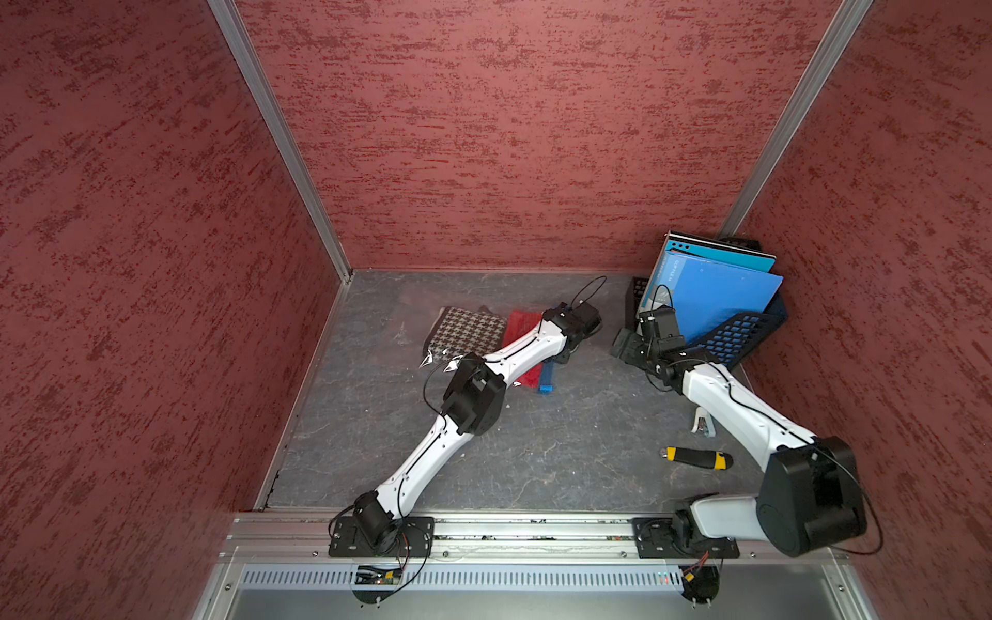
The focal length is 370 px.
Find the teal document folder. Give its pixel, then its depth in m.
(676, 244), 0.876 m
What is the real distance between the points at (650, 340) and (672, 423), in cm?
34.6
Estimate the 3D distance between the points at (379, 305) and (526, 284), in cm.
46.2
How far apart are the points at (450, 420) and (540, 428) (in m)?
0.319
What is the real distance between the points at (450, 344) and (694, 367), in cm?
60.2
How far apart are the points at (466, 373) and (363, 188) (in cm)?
66.5
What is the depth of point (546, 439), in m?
0.888
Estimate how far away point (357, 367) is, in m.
1.005
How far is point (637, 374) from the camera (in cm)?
99.8
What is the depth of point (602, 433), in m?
0.899
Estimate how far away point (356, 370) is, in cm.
99.6
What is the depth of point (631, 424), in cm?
91.2
